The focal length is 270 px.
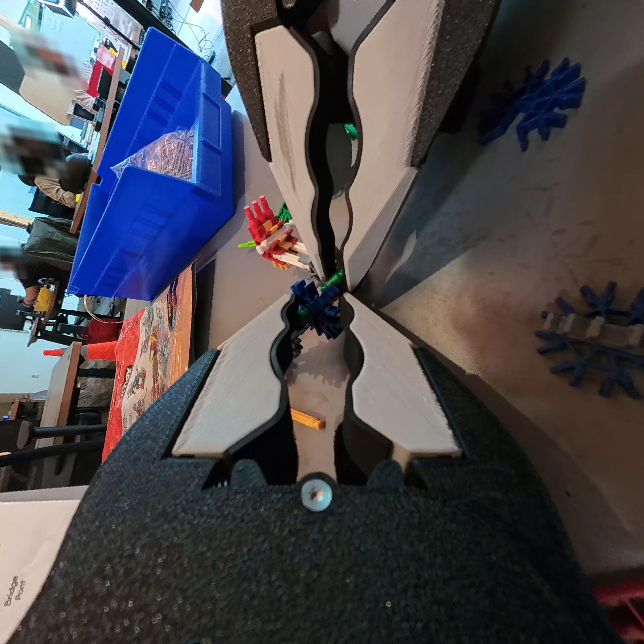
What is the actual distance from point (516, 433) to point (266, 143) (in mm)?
157

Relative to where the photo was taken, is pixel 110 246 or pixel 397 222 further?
pixel 110 246

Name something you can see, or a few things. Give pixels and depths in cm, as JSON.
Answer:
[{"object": "blue snowflake connector", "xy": [323, 308], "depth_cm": 14.0}, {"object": "yellow rod", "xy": [308, 420], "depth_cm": 16.9}, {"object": "blue bin", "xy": [157, 174], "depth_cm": 23.6}, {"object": "grey table", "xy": [488, 348], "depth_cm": 11.7}]

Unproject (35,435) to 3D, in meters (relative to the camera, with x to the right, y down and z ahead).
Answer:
(-1.119, 0.443, 1.055)

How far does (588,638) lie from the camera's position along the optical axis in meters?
0.039

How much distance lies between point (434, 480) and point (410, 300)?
10.2 cm

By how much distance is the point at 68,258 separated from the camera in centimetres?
282.4

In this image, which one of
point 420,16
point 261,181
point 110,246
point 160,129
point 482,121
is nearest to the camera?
point 420,16

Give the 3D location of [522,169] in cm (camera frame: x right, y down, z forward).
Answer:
(9.0, -6.9, 12.2)

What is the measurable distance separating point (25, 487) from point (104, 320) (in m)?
2.609

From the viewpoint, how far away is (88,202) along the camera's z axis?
44.5 cm

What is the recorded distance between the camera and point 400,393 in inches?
3.02

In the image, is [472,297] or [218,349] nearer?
[218,349]

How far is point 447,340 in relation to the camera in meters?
0.129

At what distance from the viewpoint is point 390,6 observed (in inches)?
3.07

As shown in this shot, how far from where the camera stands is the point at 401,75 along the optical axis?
0.084 m

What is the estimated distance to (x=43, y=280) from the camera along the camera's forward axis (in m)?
3.143

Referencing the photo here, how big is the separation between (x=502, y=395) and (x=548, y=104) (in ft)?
0.406
